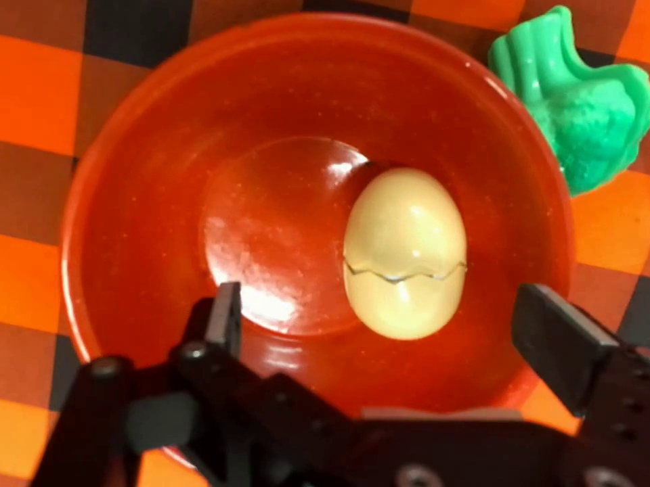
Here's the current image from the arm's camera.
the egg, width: About 43 mm
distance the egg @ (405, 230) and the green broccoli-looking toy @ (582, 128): About 61 mm
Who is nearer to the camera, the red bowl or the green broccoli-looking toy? The green broccoli-looking toy
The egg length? About 62 mm
